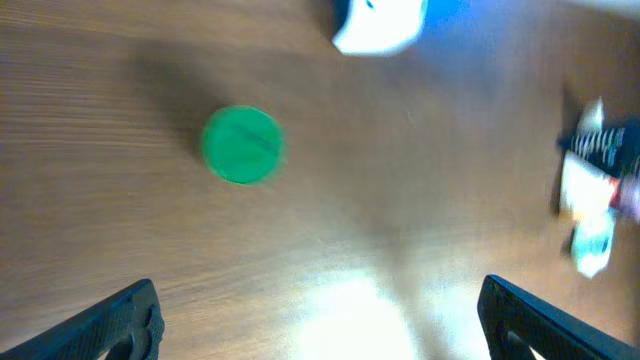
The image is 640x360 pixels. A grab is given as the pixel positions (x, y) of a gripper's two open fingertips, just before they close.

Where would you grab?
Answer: [[232, 100], [246, 191]]

